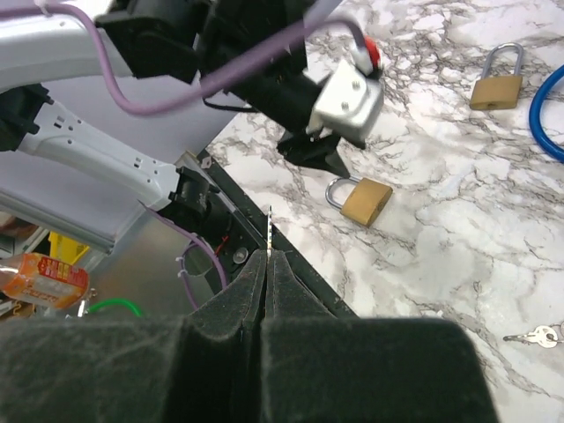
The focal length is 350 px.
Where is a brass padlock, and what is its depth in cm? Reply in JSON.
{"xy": [368, 197], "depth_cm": 49.2}
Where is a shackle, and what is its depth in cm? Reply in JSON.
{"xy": [509, 46], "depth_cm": 50.3}
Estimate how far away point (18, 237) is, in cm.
210.3
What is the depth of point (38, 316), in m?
0.851
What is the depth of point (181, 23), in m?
0.280
